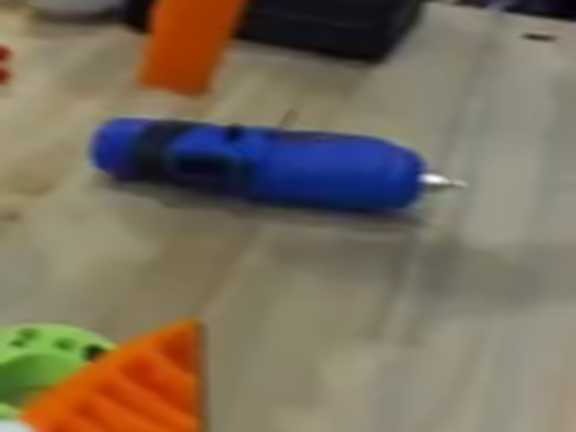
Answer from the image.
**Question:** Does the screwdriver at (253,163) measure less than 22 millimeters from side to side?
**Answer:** no

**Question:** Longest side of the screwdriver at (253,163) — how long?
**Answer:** 210 millimeters

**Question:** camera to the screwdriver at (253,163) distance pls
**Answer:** 564 millimeters

